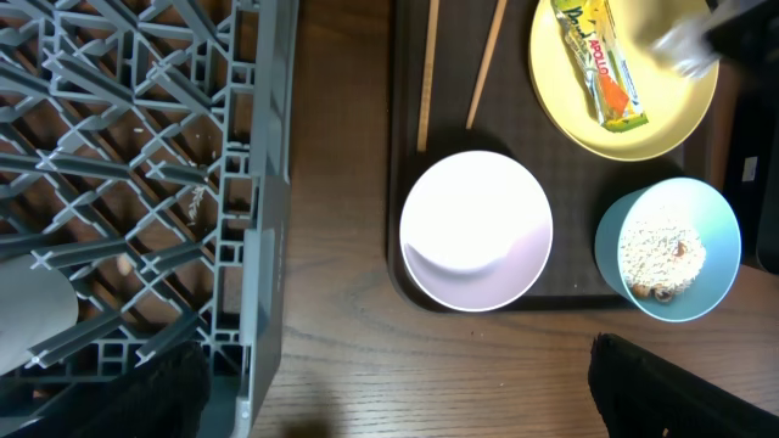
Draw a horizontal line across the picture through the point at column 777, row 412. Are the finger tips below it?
No
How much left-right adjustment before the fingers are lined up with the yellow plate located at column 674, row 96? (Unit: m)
Right by 0.262 metres
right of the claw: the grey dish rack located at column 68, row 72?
No
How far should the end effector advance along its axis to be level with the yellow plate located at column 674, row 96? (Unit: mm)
306 millimetres
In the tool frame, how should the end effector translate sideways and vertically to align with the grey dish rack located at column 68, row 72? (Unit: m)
Left by 0.175 metres, then up by 0.051 metres
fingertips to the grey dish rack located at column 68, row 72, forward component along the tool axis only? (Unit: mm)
155 millimetres
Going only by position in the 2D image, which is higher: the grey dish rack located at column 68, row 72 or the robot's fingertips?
The grey dish rack located at column 68, row 72
